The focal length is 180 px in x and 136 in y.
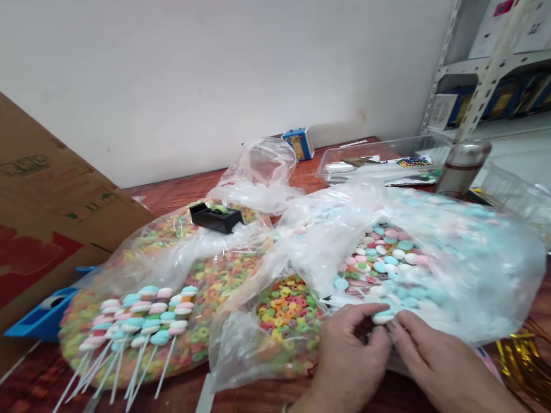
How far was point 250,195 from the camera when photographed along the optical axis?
0.482 meters

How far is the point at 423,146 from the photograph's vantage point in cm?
63.2

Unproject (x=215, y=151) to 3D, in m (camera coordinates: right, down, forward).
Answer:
(-0.409, -0.494, 1.235)

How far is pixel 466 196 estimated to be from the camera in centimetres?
47.2

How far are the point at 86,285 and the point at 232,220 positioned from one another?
435 mm

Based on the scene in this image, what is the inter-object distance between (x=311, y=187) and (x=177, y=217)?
1.642ft

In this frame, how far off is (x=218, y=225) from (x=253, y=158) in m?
0.336

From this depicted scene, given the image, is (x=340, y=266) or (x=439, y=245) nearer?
(x=439, y=245)

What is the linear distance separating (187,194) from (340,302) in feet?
3.106

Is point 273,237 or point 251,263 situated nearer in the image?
point 251,263

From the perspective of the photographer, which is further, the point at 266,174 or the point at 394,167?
the point at 266,174

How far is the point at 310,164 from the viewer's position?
0.896m

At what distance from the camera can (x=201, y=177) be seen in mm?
1195

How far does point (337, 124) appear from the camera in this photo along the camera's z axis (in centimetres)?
95.9

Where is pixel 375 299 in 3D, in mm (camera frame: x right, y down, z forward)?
(181, 224, 325)

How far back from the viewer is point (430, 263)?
1.016ft

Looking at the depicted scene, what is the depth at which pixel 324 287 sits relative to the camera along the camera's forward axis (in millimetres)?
341

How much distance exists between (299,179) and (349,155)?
0.249 metres

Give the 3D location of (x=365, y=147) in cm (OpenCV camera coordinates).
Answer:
(37.6, -32.6, 74.0)

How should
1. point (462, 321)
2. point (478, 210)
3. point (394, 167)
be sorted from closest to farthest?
point (462, 321) → point (478, 210) → point (394, 167)

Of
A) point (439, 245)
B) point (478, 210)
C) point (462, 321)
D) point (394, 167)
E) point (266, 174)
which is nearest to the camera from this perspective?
point (462, 321)

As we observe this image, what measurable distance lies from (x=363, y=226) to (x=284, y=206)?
0.204 metres

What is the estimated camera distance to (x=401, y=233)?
0.380 meters
